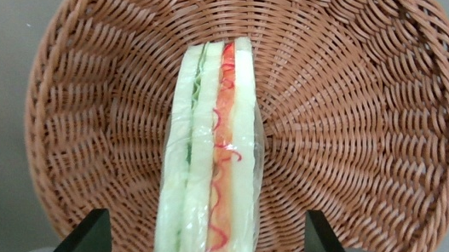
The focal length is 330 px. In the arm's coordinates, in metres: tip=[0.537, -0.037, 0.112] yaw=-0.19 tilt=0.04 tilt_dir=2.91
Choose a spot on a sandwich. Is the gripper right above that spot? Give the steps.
Sandwich: pixel (211, 173)
Going straight down, the gripper lands at: (210, 214)
Error right in the picture ≈ 0.001 m
Error up in the picture ≈ 0.017 m
Picture right, in the arm's axes = (cos(yaw), sin(yaw)) = (cos(-0.19), sin(-0.19)) = (0.982, -0.189)
Picture up, in the arm's axes = (-sin(yaw), cos(yaw)) = (0.189, 0.982)
Move = error right * picture right + error up * picture up = 0.001 * (0.982, -0.189) + 0.017 * (0.189, 0.982) = (0.004, 0.017) m
Goal = tip + move = (0.537, -0.037) + (0.004, 0.017) = (0.541, -0.020) m
Length of the move = sqrt(0.004^2 + 0.017^2) = 0.017 m
Lined up (within 0.02 m)? 0.017 < 0.02, so yes
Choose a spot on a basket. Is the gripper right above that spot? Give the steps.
Basket: pixel (360, 71)
Going straight down, the gripper lands at: (210, 214)
Error right in the picture ≈ 0.102 m
Error up in the picture ≈ 0.066 m
Picture right, in the arm's axes = (cos(yaw), sin(yaw)) = (cos(-0.19), sin(-0.19)) = (0.982, -0.189)
Picture up, in the arm's axes = (-sin(yaw), cos(yaw)) = (0.189, 0.982)
Move = error right * picture right + error up * picture up = 0.102 * (0.982, -0.189) + 0.066 * (0.189, 0.982) = (0.113, 0.046) m
Goal = tip + move = (0.537, -0.037) + (0.113, 0.046) = (0.650, 0.009) m
Length of the move = sqrt(0.113^2 + 0.046^2) = 0.122 m
Lined up (within 0.02 m)? 0.122 >= 0.02, so no
